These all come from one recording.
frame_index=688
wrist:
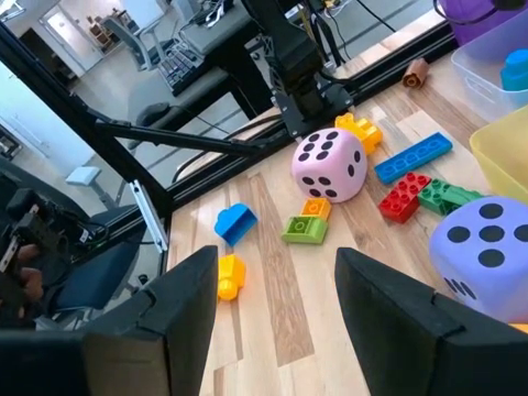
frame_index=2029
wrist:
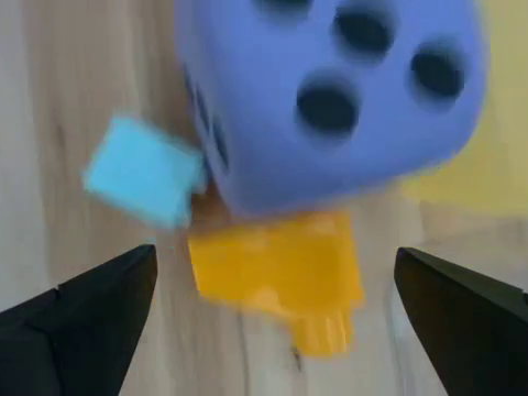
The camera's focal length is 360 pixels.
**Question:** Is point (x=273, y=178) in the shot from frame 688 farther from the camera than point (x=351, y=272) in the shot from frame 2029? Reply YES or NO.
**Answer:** YES

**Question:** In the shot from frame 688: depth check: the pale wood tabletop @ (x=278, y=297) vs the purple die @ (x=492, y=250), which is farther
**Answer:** The pale wood tabletop

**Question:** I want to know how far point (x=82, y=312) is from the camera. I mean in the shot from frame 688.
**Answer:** ~1348 millimeters

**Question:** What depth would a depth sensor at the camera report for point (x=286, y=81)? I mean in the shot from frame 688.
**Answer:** ~600 millimeters

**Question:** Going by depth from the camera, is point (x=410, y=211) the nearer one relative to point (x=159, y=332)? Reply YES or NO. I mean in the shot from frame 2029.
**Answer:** NO

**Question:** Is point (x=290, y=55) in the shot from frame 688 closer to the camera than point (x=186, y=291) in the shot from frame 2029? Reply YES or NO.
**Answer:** NO

